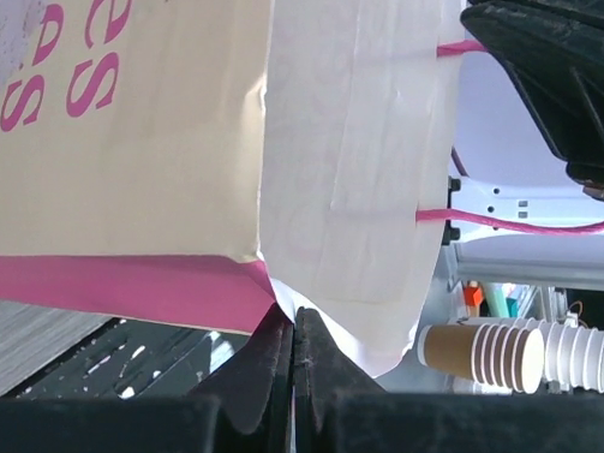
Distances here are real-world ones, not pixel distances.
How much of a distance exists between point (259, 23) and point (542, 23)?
0.293 ft

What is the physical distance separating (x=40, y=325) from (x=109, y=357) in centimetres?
6.1

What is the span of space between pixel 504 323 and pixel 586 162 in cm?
61.5

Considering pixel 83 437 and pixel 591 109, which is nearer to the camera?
pixel 83 437

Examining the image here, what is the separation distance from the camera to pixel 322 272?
0.659 ft

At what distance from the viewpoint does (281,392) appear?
8.7 cm

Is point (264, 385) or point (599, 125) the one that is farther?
point (599, 125)

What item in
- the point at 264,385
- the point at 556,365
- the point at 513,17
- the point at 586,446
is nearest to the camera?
the point at 586,446

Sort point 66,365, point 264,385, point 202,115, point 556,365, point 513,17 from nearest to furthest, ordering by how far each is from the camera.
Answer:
point 264,385 < point 202,115 < point 513,17 < point 66,365 < point 556,365

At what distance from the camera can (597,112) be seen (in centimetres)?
17.6

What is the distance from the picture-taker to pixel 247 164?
0.370ft

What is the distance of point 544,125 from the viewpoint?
19.8 cm

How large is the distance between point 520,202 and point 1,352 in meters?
0.440

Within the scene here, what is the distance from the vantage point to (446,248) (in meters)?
0.841

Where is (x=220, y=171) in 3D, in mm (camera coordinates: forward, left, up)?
(116, 18, 12)

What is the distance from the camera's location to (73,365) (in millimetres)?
368

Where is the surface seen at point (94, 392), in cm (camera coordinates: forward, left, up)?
(37.9, 15.5, -12.4)

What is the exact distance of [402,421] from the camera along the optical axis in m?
0.033

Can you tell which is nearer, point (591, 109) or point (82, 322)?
point (591, 109)

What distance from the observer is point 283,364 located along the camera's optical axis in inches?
3.84

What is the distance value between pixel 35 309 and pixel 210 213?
289 millimetres

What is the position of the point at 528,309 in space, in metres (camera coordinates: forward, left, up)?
(1.076, -0.475, -0.174)

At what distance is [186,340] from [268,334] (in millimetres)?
352
